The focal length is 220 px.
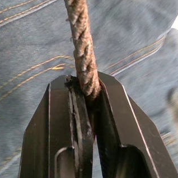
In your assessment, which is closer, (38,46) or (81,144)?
(81,144)

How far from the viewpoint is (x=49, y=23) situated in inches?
7.16

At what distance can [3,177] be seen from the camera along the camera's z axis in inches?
5.21

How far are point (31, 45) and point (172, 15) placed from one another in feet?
0.614

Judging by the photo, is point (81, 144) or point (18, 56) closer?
point (81, 144)

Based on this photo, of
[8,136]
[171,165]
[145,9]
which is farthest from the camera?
[145,9]

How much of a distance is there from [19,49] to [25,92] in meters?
0.034

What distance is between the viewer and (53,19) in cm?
18.5

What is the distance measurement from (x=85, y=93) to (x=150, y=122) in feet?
0.075

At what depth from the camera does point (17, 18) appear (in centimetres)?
16.3

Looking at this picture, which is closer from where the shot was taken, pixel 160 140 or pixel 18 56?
pixel 160 140

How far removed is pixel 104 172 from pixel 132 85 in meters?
0.164

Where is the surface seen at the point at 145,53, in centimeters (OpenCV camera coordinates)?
(6.0, -3.9, 24.2)

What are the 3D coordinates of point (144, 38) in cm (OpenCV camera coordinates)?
(6.0, -5.5, 24.4)

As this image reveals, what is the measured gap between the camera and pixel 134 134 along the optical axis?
0.065 m

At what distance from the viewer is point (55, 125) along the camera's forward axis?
6.3cm

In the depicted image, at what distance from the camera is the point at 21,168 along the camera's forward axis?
0.190 feet

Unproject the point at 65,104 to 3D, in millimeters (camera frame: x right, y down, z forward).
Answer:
(-8, 5, 70)

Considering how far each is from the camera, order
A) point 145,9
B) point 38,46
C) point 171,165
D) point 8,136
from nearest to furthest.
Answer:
1. point 171,165
2. point 8,136
3. point 38,46
4. point 145,9

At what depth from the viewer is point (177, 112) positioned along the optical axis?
27.5 cm

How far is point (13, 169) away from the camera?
13.7 centimetres

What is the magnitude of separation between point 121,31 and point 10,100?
138 millimetres

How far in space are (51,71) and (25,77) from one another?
0.93 inches
